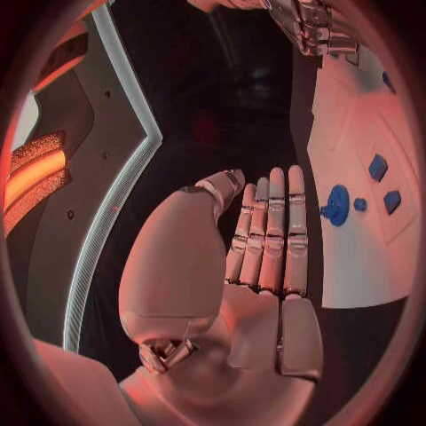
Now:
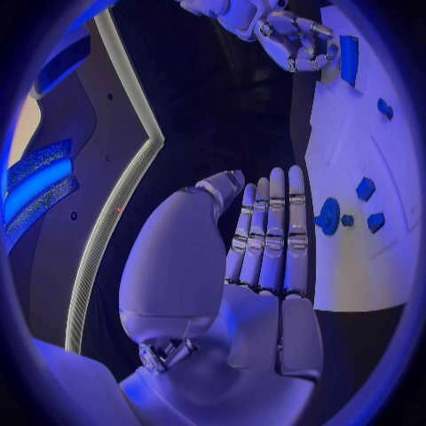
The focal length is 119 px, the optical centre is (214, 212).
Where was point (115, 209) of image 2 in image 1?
[113, 207]
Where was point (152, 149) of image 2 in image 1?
[150, 148]
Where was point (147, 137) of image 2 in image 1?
[145, 135]
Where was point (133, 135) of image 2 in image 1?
[131, 133]
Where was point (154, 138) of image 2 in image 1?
[153, 137]
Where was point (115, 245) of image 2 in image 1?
[112, 245]
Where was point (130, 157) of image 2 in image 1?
[128, 156]
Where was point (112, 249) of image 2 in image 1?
[109, 249]
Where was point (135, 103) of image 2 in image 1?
[134, 101]
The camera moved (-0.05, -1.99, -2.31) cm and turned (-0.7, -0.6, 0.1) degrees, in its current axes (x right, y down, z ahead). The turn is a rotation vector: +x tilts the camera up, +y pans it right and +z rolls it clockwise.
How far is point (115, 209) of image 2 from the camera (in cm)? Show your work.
In image 1: (113, 207)
Lens distortion: too large to triangulate
Depth by eye ≈ 122.5 cm
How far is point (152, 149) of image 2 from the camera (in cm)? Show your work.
In image 1: (150, 148)
Lens distortion: too large to triangulate
Depth by eye ≈ 148.4 cm
